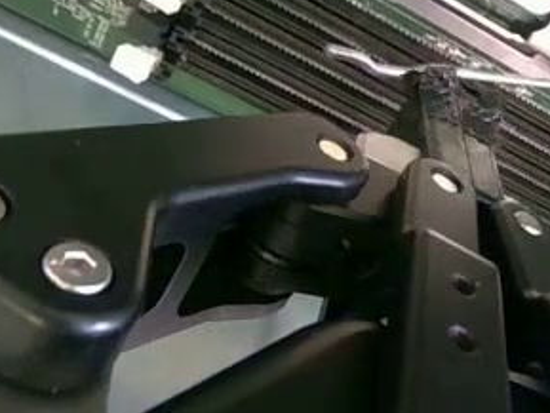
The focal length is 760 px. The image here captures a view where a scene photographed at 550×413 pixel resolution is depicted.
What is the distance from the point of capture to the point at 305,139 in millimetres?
112

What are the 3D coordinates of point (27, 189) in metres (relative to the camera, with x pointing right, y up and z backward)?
(-0.025, 0.002, -0.082)

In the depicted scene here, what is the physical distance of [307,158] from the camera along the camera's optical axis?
107 mm

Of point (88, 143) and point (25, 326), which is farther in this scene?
point (88, 143)

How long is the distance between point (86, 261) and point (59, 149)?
0.02 metres

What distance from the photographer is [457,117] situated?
146 mm

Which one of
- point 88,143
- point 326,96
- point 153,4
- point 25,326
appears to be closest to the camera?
point 25,326

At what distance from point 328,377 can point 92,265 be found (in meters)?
0.03

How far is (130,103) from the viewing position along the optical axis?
0.647ft

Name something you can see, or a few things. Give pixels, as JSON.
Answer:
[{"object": "thin wire locking lever", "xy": [389, 69]}]

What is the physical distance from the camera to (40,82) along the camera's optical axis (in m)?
0.19

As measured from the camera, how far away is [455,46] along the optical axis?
18.4 cm

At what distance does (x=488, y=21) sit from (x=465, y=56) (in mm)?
14

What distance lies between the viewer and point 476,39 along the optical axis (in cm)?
18.0

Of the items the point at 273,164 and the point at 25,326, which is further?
the point at 273,164

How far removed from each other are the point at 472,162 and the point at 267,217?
0.05m

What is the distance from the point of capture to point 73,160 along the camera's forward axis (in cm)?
8.9

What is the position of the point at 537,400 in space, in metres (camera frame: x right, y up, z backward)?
(0.031, -0.023, -0.087)
